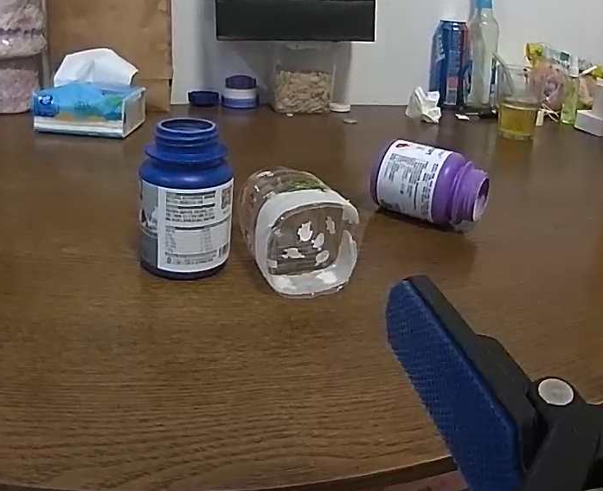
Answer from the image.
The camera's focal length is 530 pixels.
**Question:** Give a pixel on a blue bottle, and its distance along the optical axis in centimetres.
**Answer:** x=184, y=203, 32 centimetres

